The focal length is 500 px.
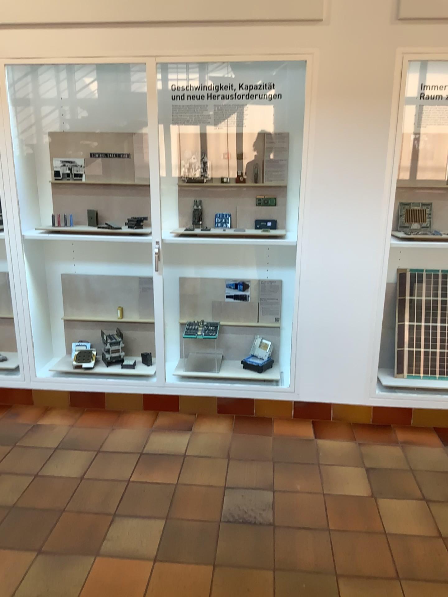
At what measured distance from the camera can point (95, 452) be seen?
2.80 metres

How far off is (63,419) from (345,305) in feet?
6.22

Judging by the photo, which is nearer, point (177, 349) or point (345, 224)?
point (345, 224)

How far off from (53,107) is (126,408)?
201 cm

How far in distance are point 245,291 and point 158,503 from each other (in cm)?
151

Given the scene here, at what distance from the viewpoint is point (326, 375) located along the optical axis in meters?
3.12

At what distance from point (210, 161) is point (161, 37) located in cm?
78

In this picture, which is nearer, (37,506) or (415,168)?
(37,506)

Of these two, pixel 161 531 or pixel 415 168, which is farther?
pixel 415 168

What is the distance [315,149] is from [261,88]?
50 centimetres

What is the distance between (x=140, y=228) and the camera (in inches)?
126

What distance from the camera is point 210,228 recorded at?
10.4 ft

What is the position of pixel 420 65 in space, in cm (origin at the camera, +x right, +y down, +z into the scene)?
(120, -138, 302)

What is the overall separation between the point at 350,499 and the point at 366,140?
1883 millimetres

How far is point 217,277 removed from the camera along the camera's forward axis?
134 inches

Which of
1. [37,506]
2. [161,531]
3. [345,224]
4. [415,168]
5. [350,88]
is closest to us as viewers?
[161,531]

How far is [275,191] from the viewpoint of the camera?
3.18 meters

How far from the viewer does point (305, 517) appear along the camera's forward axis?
231 cm

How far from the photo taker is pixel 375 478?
2.61 m

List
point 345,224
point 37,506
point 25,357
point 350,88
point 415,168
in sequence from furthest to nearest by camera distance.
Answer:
1. point 25,357
2. point 415,168
3. point 345,224
4. point 350,88
5. point 37,506

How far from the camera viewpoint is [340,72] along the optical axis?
265cm

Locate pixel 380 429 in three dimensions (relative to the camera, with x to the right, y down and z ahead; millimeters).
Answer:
(971, 848, 3068)

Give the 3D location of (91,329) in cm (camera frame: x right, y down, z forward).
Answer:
(-95, 26, 356)
